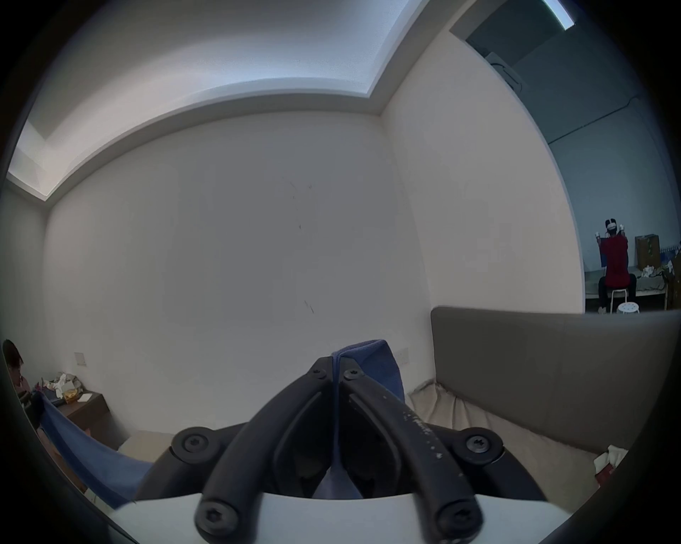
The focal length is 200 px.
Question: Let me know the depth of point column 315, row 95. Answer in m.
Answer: 0.907

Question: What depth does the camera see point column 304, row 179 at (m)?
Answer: 0.982

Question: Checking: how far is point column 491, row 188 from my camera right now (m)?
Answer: 0.603

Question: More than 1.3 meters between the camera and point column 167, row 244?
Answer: No

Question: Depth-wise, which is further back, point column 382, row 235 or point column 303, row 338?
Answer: point column 382, row 235

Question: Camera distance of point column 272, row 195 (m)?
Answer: 0.933

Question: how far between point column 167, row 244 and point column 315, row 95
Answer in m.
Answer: 1.189

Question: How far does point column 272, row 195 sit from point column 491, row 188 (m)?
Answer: 0.991

